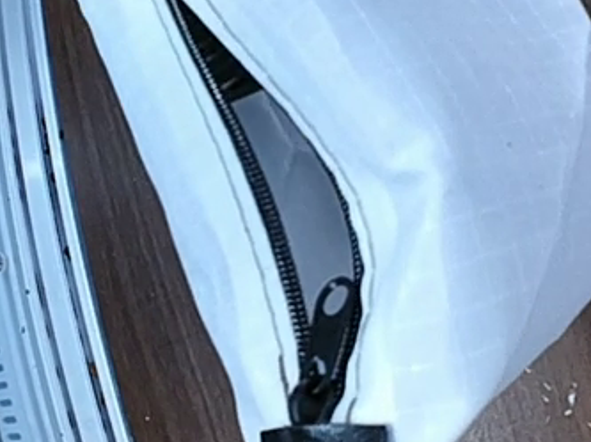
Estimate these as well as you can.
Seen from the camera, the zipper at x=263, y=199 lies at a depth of 9.4 cm.
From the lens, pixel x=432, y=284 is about 7.5 cm away.
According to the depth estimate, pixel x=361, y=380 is 8.0 cm from the camera.
